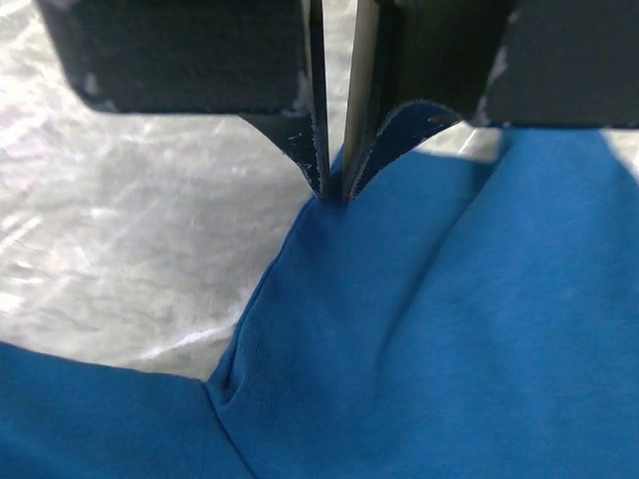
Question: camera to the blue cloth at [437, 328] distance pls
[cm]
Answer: 13.3

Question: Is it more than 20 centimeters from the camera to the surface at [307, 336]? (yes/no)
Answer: No

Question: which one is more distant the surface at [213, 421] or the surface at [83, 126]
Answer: surface at [83, 126]

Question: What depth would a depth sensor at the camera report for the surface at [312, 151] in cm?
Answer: 9.7

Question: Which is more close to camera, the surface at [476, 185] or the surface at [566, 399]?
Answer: surface at [566, 399]

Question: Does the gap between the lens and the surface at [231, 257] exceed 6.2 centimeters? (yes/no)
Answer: Yes

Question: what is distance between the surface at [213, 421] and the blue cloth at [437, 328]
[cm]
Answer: 7.8

